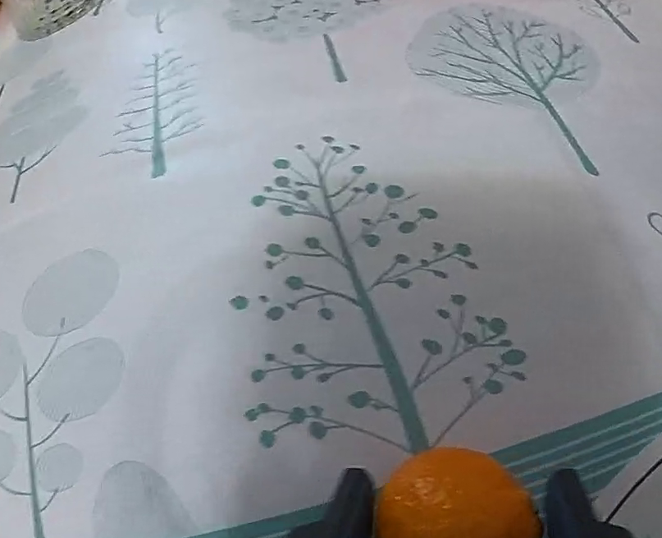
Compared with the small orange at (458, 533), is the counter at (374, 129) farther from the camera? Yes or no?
yes
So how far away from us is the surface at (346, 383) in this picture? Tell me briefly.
The surface at (346, 383) lies at roughly 14.5 cm from the camera.
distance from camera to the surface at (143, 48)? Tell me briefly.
The depth of the surface at (143, 48) is 24.9 cm.
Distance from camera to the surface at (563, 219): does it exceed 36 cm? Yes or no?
no
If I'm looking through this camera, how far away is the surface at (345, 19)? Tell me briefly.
The camera is separated from the surface at (345, 19) by 24.1 cm.
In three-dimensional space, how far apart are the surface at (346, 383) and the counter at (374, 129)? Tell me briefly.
The 3D distance between the surface at (346, 383) and the counter at (374, 129) comes to 10.3 cm.
